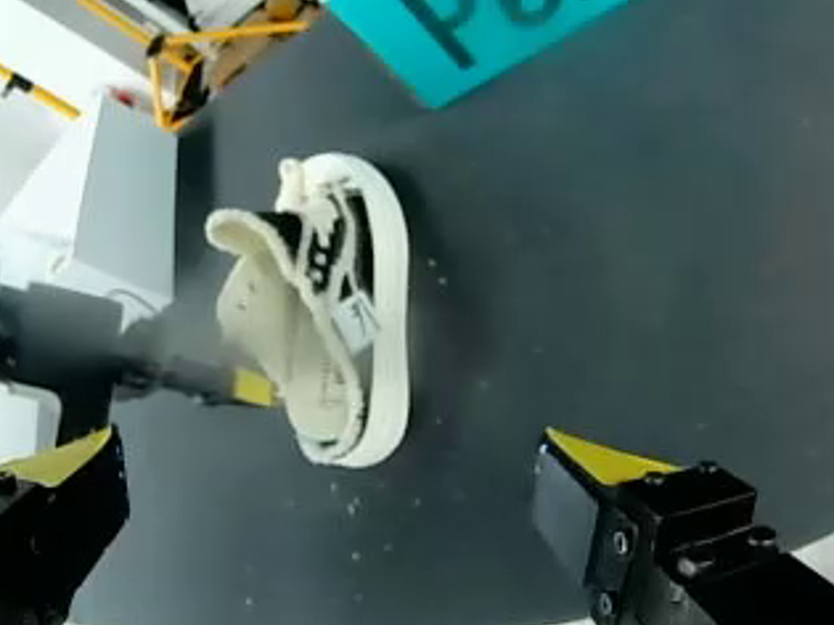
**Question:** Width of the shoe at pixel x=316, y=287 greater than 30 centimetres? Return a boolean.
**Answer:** False

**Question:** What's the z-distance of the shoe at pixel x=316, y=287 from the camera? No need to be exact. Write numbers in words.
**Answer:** Thirty-six centimetres

